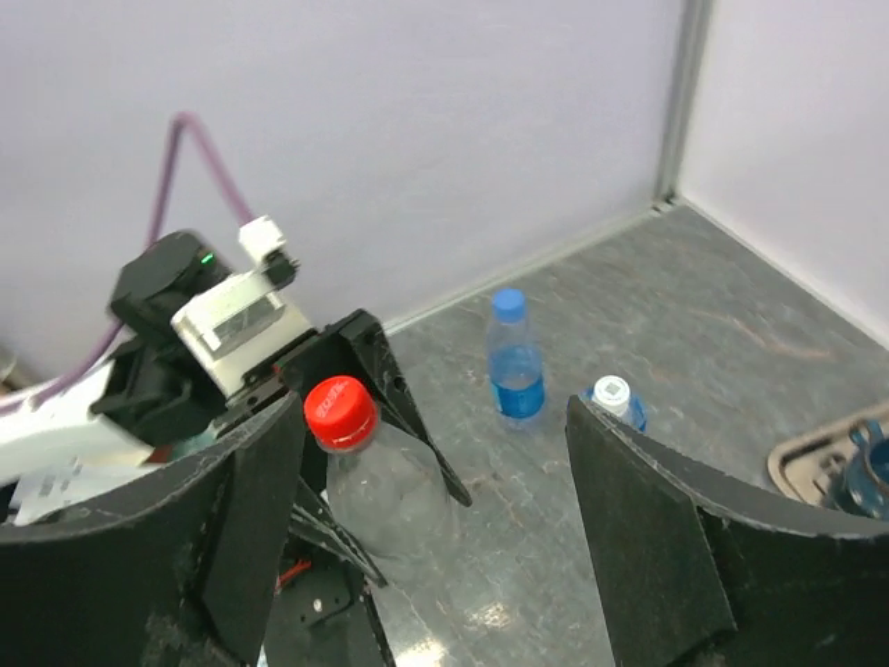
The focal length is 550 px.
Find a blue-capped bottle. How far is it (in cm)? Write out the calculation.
Pixel: (514, 353)
Edge pixels: (488, 362), (539, 353)
Span in the image = √((539 − 488)² + (362 − 353)²) = 52 px
Physical span ≈ 5.6 cm
Distance = focal length × physical span / span in the image = 550 × 5.6 / 52 = 59.2 cm
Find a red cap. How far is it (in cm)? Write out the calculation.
Pixel: (341, 410)
Edge pixels: (320, 383), (359, 441)
Span in the image = √((359 − 320)² + (441 − 383)²) = 70 px
Physical span ≈ 3.1 cm
Distance = focal length × physical span / span in the image = 550 × 3.1 / 70 = 24.4 cm
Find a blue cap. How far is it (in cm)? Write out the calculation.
Pixel: (507, 305)
Edge pixels: (509, 288), (509, 323)
Span in the image = 323 − 288 = 35 px
Physical span ≈ 3.5 cm
Distance = focal length × physical span / span in the image = 550 × 3.5 / 35 = 55.0 cm
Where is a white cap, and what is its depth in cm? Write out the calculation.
Pixel: (613, 389)
Edge pixels: (595, 383), (628, 403)
Span in the image = √((628 − 595)² + (403 − 383)²) = 39 px
Physical span ≈ 3.2 cm
Distance = focal length × physical span / span in the image = 550 × 3.2 / 39 = 45.1 cm
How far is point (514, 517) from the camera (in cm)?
62.3
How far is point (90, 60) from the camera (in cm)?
52.0
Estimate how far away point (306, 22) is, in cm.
57.5
